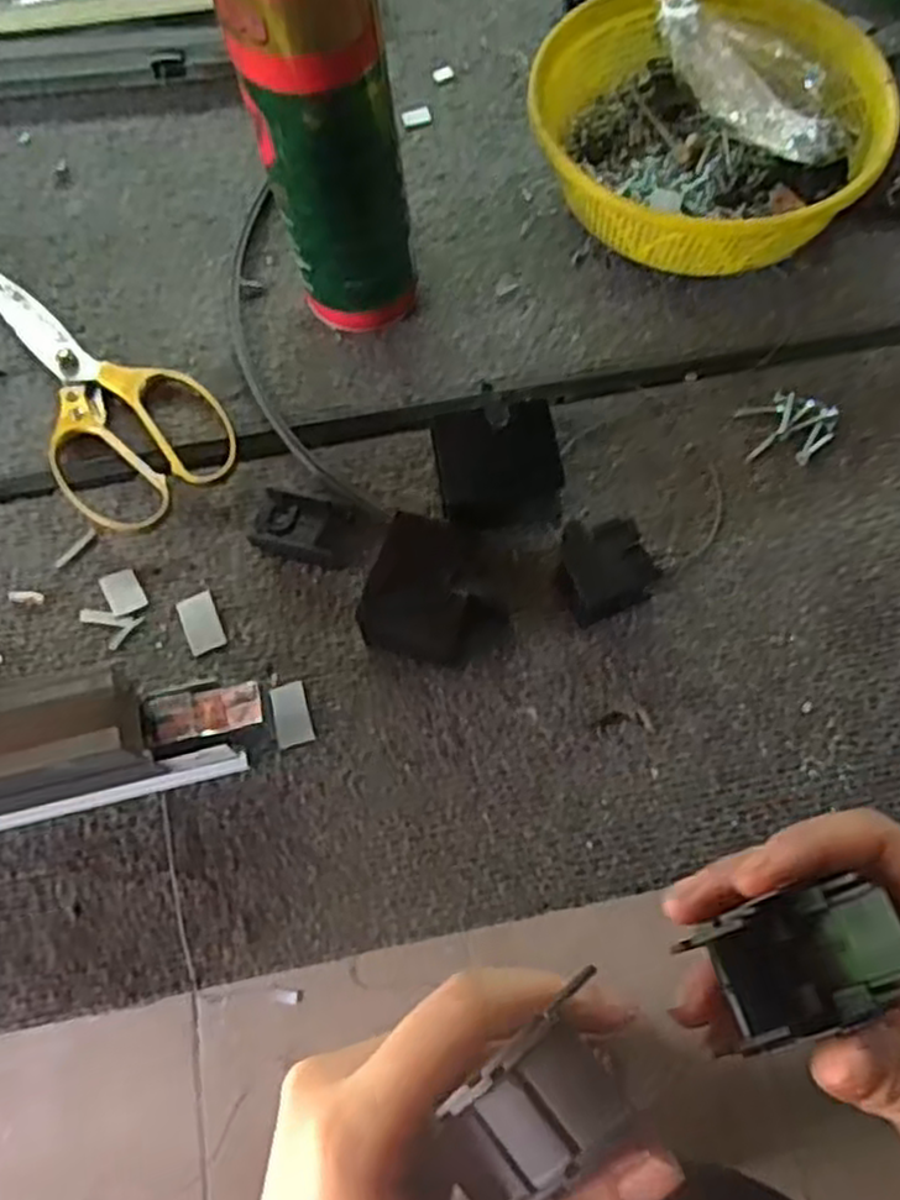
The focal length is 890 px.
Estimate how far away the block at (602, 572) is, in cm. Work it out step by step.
Endpoints: (608, 520), (608, 618)
Actual size ~ 4.8 cm
Apparent size = 618 - 520 = 98 px
Distance from the camera = focal length * actual size / apparent size = 890 * 4.8 / 98 = 43.6 cm
